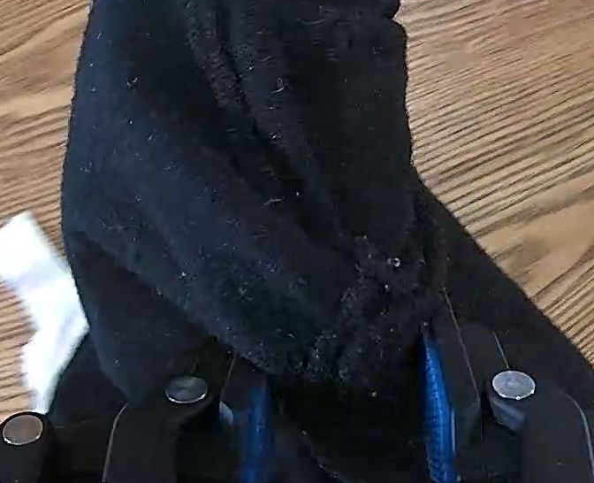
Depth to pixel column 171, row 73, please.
0.099 m

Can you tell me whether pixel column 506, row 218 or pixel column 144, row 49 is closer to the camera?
Pixel column 144, row 49

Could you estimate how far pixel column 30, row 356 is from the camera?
0.254 m

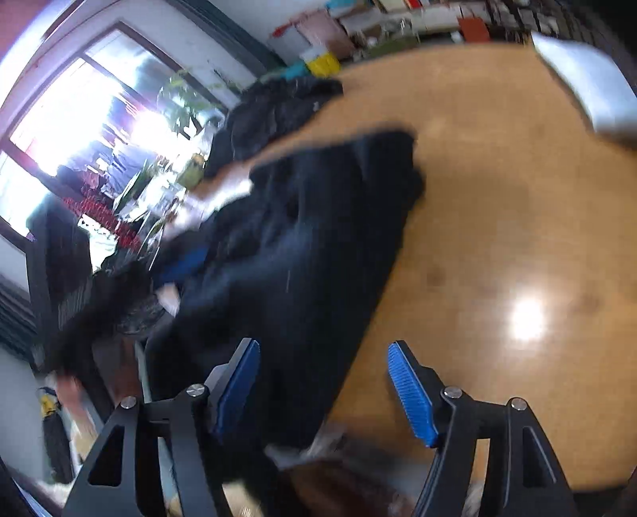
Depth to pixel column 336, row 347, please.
0.159 m

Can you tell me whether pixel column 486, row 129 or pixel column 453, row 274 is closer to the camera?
Pixel column 453, row 274

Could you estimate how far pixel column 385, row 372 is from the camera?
0.151 m

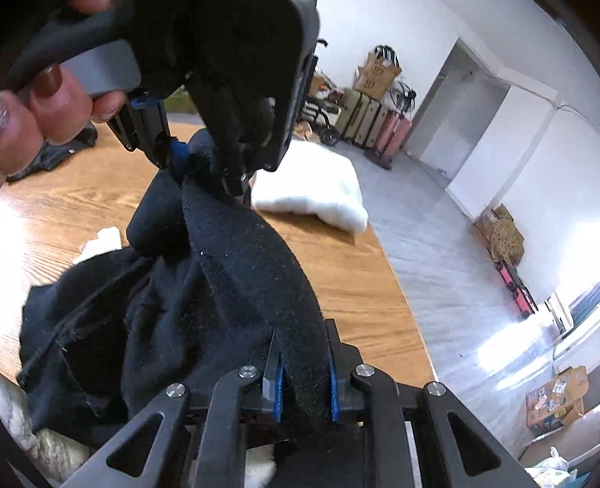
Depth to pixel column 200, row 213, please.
0.104 m

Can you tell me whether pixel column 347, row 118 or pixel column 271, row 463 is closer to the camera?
Pixel column 271, row 463

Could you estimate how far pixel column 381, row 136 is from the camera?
2.466 m

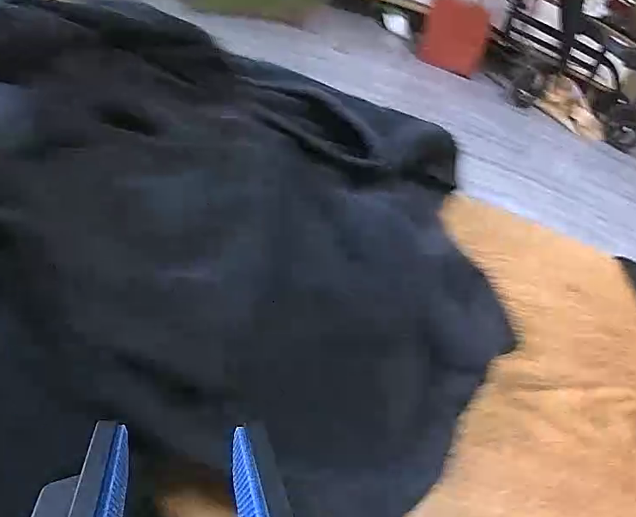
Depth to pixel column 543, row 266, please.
0.284 m

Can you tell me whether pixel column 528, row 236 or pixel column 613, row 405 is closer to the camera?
Pixel column 613, row 405

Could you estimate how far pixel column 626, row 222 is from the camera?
1.193 m

